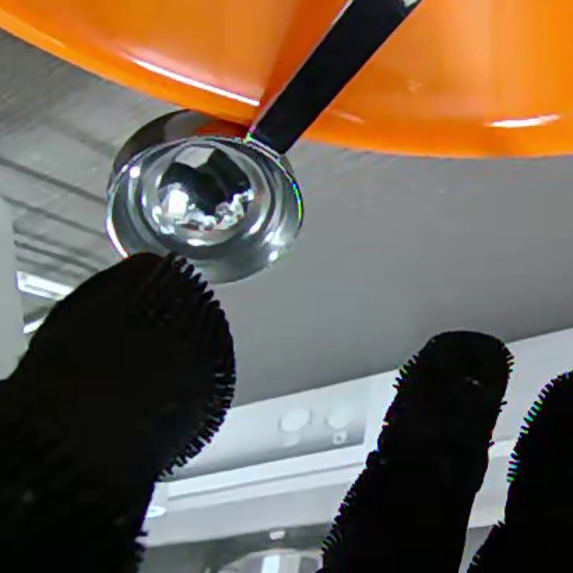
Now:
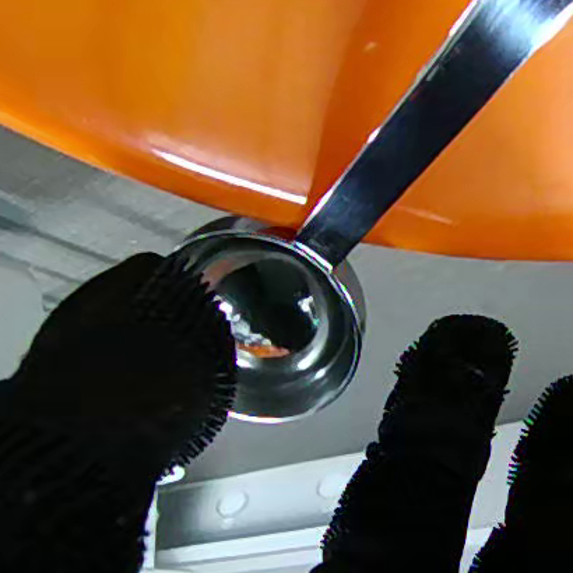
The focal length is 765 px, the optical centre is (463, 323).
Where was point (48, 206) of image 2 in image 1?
[11, 132]
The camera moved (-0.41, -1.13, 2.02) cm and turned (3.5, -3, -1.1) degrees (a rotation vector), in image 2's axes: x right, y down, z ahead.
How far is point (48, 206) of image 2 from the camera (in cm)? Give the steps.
In image 1: (11, 132)
Lens distortion: small
With the camera's turn undone = (11, 132) rotated by (-3.5, 3, 1.1) degrees = (72, 178)
Parallax in y = 178 - 206 = -28 px
Pixels from centre = 178 - 323 = -145 px
Depth = (focal length * move down - pixels from centre * move ahead) / parallax = (765 * (-1.13) - (-145) * 2.02) / (-28) = (-864.45 - (-292.9)) / (-28) = -571.55 / (-28) = 20.4 cm
